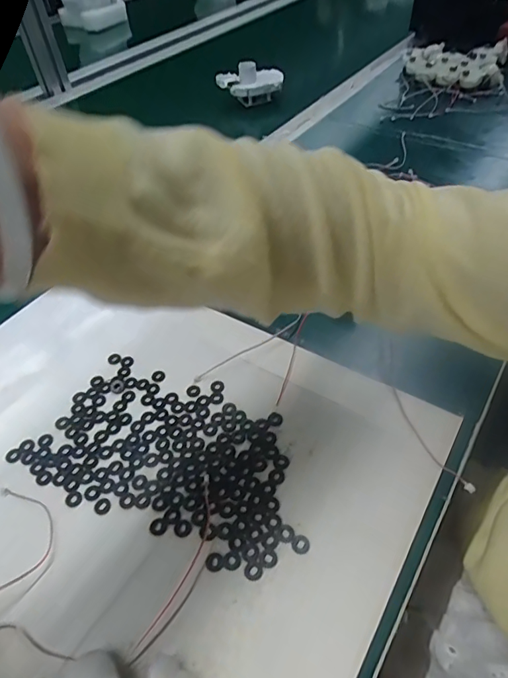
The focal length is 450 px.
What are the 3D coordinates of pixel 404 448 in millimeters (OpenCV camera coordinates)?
(102, 74, 305)

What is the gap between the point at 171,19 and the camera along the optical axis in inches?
54.17

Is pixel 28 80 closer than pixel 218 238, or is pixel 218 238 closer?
pixel 218 238

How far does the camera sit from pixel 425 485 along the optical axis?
0.286m

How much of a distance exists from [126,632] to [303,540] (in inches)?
4.30

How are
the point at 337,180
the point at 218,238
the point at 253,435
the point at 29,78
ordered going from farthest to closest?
1. the point at 29,78
2. the point at 253,435
3. the point at 337,180
4. the point at 218,238

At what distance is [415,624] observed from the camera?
13.16 inches

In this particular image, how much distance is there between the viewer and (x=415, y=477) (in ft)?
0.955

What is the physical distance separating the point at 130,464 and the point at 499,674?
0.251 m

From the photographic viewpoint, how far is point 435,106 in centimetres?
63.1

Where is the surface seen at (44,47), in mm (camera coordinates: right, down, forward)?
(-348, -484, 748)

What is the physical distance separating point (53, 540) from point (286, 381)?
0.619 feet

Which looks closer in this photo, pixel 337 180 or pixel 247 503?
pixel 337 180

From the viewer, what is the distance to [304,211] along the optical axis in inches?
7.91

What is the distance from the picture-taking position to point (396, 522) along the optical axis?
0.271 m

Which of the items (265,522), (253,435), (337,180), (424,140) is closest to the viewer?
(337,180)

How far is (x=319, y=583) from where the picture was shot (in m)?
0.254

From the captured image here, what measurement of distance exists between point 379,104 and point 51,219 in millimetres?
655

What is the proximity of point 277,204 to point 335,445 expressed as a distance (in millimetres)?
182

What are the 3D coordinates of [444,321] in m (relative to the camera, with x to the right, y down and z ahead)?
(0.097, -0.009, 0.229)

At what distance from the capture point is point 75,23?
3.428 feet

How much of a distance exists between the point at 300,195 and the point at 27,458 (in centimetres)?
26.1

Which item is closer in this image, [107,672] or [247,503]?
[107,672]
